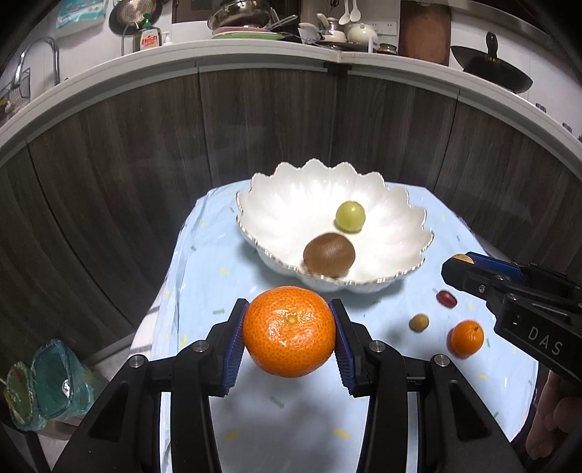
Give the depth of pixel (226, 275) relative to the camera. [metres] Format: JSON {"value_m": 0.285}
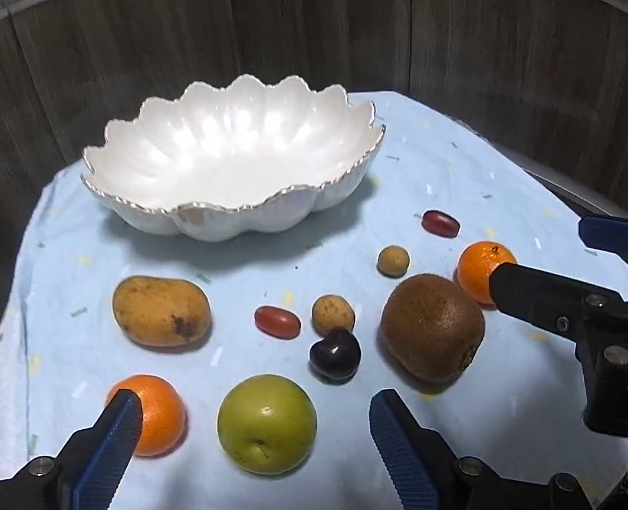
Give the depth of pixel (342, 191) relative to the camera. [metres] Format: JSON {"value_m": 0.271}
